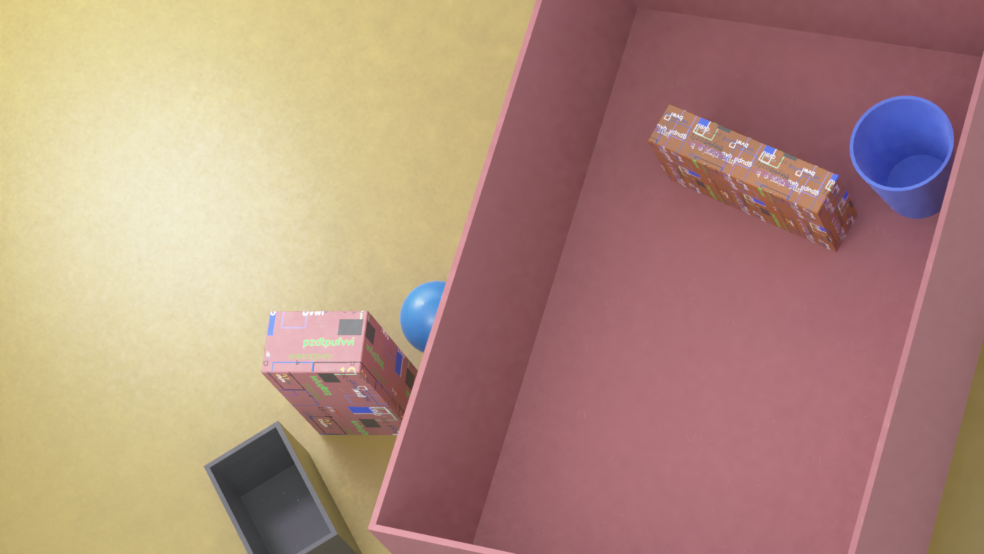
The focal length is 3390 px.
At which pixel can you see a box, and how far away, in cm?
(753, 177), 294.1 cm

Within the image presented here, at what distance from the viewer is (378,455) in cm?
304.0

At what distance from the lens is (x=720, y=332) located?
2987mm

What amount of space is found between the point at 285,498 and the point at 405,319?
0.642ft

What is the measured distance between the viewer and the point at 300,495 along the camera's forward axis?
304.3 centimetres

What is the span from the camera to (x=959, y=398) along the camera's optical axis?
113.15 inches

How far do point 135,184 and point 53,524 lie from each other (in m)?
0.341

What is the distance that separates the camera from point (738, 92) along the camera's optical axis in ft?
10.091

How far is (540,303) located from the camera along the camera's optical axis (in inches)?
119.47

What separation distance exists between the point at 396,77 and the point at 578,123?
0.225 m

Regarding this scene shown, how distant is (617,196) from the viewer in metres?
3.070

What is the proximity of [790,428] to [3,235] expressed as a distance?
2.652 feet

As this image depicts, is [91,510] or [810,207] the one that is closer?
[810,207]

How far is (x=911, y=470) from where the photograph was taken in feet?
9.067

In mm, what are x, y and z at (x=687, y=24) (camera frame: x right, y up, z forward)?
(179, 231, 3118)

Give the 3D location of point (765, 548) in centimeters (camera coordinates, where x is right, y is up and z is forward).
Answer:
(23.3, -23.1, 289.7)

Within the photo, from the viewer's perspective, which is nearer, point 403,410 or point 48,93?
point 403,410

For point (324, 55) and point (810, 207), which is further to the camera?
point (324, 55)
